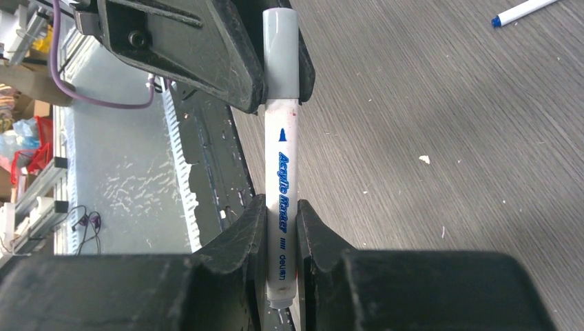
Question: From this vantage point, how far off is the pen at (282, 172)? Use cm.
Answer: 11.4 cm

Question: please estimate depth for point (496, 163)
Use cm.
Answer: 23.7 cm

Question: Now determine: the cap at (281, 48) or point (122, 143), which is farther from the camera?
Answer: point (122, 143)

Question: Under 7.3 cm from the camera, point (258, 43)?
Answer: nope

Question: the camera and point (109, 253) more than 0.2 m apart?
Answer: yep

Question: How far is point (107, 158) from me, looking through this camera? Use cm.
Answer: 60.4 cm

